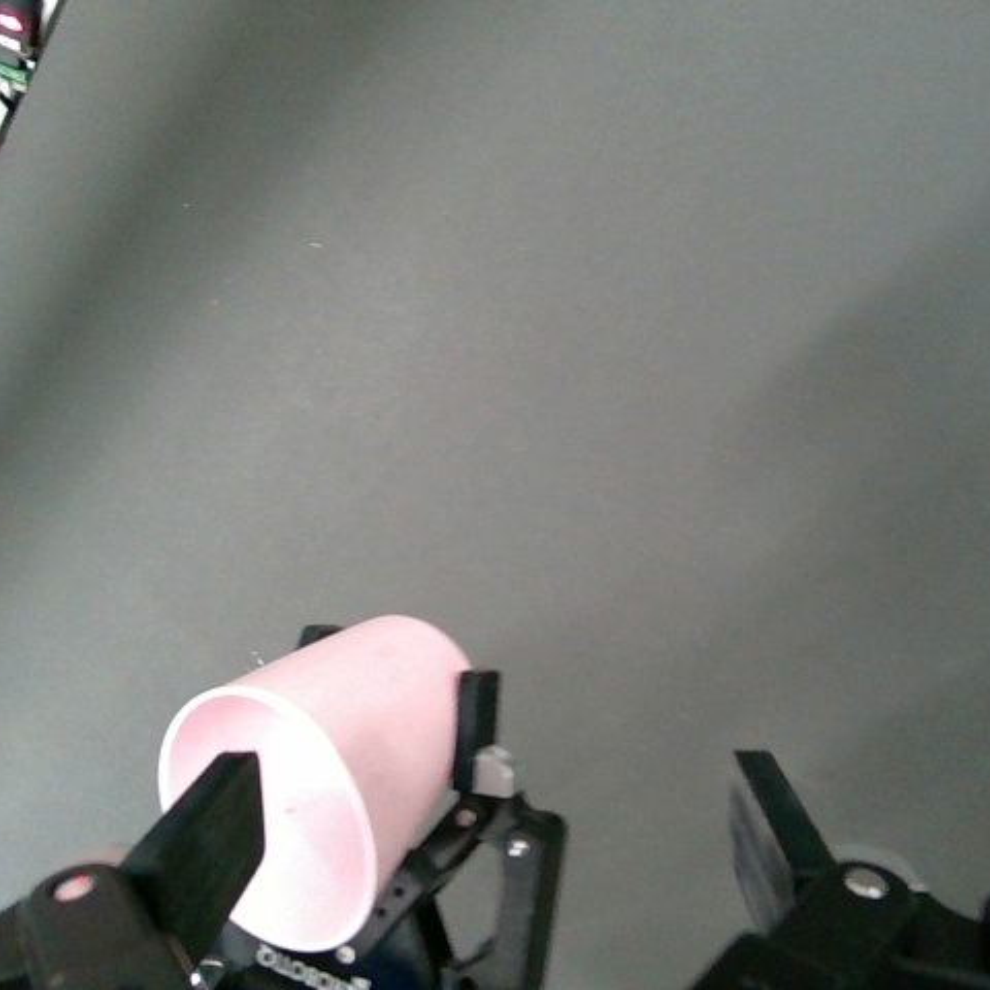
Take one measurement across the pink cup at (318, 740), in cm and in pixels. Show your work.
Real size ≈ 6.7 cm
Opposite edges: (281, 658), (383, 883)
Size in the image = sqrt((383 - 281)^2 + (883 - 658)^2) = 247 px
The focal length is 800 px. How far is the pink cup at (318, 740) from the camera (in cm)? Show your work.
Depth = focal length * real size / size in the image = 800 * 6.7 / 247 = 21.7 cm
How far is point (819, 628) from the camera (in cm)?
63.3
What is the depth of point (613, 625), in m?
0.66
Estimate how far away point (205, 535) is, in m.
0.71
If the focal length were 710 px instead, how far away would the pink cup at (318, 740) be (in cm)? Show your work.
Depth = focal length * real size / size in the image = 710 * 6.7 / 247 = 19.3 cm
